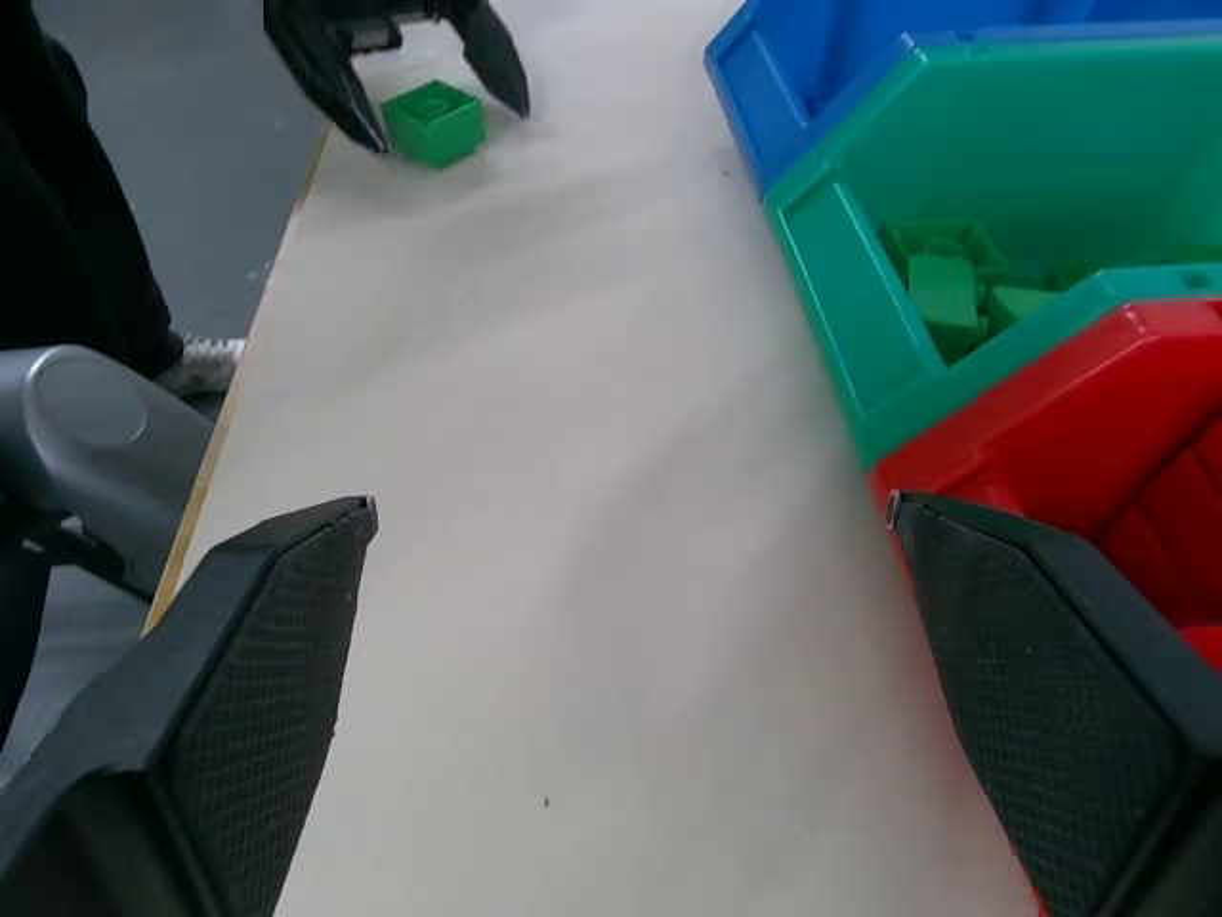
<question>Width of the green block at pixel [434, 123] please. [cm] Just the number.</question>
<answer>4.3</answer>
<question>distance camera the red block at pixel [1096, 444]
[cm] Just the number.</question>
<answer>17.0</answer>
<question>Taking depth into account, what's the distance between the green block at pixel [434, 123] and the red block at pixel [1096, 444] in cm? Just the number.</question>
<answer>27.6</answer>
<question>What depth would a depth sensor at the camera report for the green block at pixel [434, 123] in cm? Just the number.</question>
<answer>32.2</answer>
